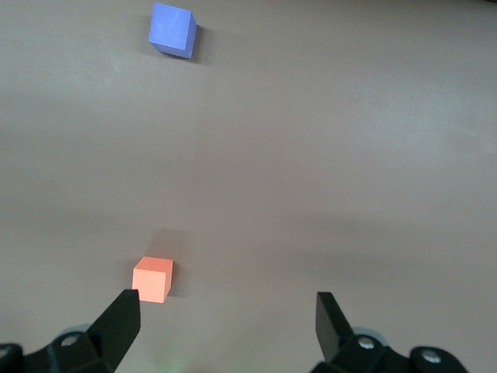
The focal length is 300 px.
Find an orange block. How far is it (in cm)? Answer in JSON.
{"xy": [153, 280], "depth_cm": 55.5}
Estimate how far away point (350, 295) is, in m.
0.640
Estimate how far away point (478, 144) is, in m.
0.589
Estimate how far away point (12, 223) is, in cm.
58.7
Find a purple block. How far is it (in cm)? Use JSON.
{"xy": [171, 30], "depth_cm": 48.0}
